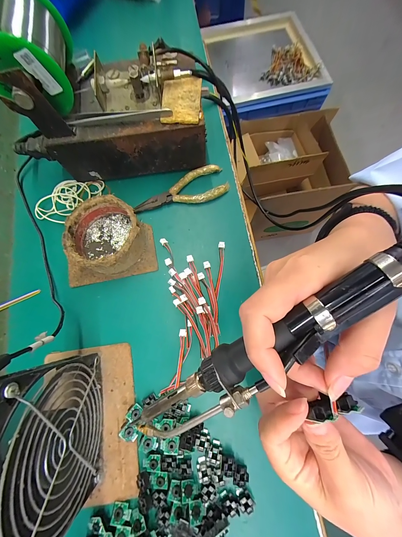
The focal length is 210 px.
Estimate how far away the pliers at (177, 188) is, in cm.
28.0
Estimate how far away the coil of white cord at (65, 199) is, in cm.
28.2
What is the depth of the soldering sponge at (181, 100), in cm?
22.9
